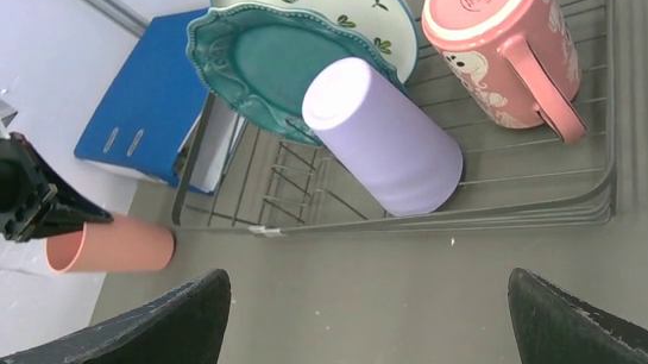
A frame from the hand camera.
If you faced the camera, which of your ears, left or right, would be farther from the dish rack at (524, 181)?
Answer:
right
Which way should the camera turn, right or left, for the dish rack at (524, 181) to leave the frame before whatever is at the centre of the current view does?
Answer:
left
